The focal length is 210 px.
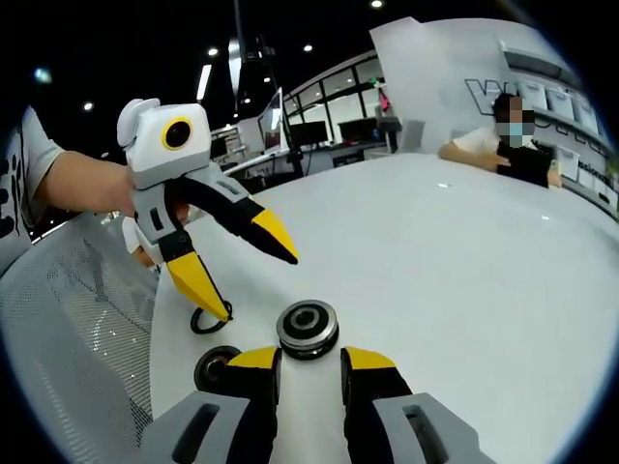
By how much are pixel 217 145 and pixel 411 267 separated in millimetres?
3270

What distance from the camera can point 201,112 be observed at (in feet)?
0.40

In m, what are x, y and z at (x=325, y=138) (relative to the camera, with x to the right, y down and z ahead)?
(0.180, -1.415, 2.424)

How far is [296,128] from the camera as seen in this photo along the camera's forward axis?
219.3 centimetres

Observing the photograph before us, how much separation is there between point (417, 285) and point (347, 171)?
541 mm

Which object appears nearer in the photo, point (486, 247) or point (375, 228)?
point (486, 247)

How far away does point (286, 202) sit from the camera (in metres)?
0.44

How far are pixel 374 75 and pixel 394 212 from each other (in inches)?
131.89

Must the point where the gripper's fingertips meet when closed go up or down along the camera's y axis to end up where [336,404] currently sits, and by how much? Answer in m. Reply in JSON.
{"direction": "down", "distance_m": 0.030}

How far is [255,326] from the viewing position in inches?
6.18

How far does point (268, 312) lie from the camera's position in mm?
169

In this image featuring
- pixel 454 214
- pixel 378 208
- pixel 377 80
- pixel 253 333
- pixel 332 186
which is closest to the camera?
pixel 253 333

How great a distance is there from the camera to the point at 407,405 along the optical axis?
46mm

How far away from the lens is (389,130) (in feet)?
6.34

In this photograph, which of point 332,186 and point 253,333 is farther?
point 332,186

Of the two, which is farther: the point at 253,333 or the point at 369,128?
the point at 369,128

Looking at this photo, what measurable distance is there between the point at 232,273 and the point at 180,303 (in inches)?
3.00

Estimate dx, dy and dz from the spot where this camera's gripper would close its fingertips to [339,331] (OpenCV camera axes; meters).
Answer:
(0.016, 0.000, 0.014)

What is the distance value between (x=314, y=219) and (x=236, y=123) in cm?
469.2

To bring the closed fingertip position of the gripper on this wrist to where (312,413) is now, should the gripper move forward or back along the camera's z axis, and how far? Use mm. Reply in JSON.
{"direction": "back", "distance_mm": 36}

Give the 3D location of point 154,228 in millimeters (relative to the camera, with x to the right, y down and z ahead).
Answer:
(-110, -12, 112)

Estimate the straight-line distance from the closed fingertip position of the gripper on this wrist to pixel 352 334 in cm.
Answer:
2.7

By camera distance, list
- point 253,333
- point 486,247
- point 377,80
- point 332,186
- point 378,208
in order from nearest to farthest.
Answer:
1. point 253,333
2. point 486,247
3. point 378,208
4. point 332,186
5. point 377,80

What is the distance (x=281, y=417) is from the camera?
0.09 meters

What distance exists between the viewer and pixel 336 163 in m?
1.96

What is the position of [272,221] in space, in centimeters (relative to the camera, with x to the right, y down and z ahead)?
(-3.1, -1.9, 15.7)

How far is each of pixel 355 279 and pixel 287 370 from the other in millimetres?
102
